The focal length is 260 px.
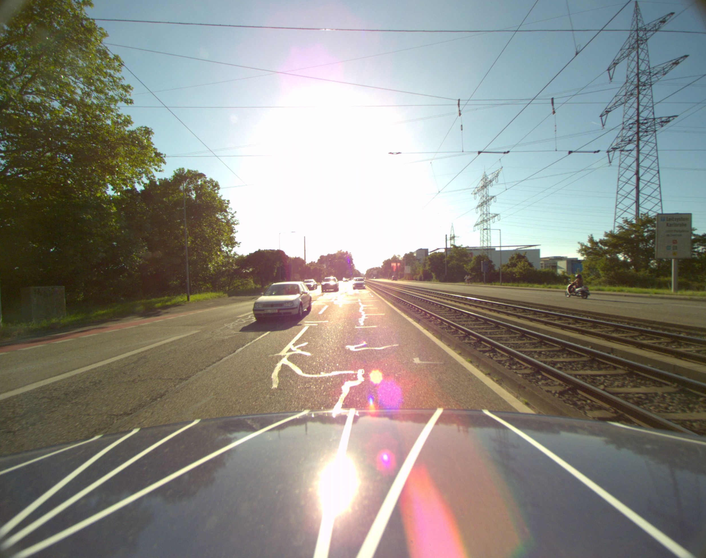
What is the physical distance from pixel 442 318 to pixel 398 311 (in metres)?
1.98

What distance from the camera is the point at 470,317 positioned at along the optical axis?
1023 centimetres

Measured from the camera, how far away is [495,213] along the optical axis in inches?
2816

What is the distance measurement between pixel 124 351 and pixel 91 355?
0.65 meters

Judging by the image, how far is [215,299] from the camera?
809 inches

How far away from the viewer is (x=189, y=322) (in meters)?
11.1

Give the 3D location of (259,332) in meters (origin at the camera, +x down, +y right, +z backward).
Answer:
(1.70, -3.00, -8.30)

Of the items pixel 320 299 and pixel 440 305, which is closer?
pixel 440 305

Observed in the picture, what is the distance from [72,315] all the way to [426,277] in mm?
76620

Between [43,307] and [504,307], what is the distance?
20.4m

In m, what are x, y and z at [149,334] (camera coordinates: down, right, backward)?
(1.88, -6.91, -8.73)

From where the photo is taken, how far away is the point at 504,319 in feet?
30.3

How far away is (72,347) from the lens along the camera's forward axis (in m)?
7.27

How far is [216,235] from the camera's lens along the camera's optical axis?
76.9 ft

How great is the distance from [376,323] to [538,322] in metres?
5.32

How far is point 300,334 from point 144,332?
5.78m

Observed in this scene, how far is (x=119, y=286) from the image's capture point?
788 inches

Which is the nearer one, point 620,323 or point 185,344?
point 185,344

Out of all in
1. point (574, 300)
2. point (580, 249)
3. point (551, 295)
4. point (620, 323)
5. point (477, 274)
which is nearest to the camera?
point (620, 323)

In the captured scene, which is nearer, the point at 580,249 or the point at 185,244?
the point at 185,244

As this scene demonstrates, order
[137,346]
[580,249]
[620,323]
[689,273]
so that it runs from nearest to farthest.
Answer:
[137,346] < [620,323] < [689,273] < [580,249]

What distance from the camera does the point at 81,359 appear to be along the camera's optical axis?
5.95 m

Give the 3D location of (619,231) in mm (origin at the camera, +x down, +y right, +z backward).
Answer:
(-6326, 35298, -34277)
